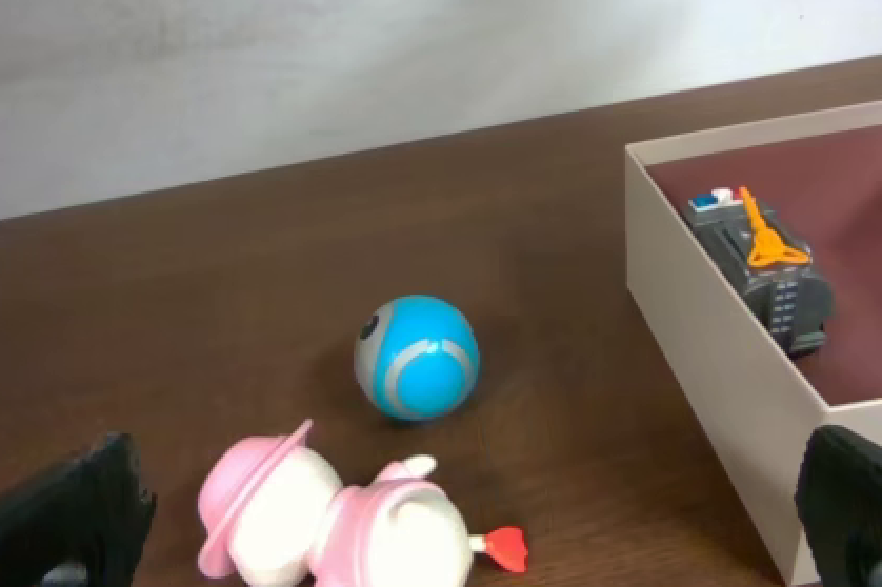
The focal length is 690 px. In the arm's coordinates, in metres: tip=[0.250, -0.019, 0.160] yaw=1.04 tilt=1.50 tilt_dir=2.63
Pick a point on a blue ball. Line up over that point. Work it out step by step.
Blue ball: at (419, 362)
Spot straight below the gripper: below the picture
Gap right in the picture ≈ -0.042 m
Gap up in the picture ≈ 0.164 m
Picture right, in the arm's axes = (cos(yaw), sin(yaw)) = (cos(1.04), sin(1.04)) = (0.506, 0.862)
Picture up, in the arm's axes = (-sin(yaw), cos(yaw)) = (-0.862, 0.506)
Move = gap right * picture right + gap up * picture up = -0.042 * (0.506, 0.862) + 0.164 * (-0.862, 0.506) = (-0.163, 0.047) m
Goal = tip + move = (0.250, -0.019) + (-0.163, 0.047) = (0.087, 0.028) m
Length of the move = sqrt((-0.163)^2 + 0.047^2) = 0.170 m
Lined up already (within 0.02 m)? 0.170 >= 0.02, so no
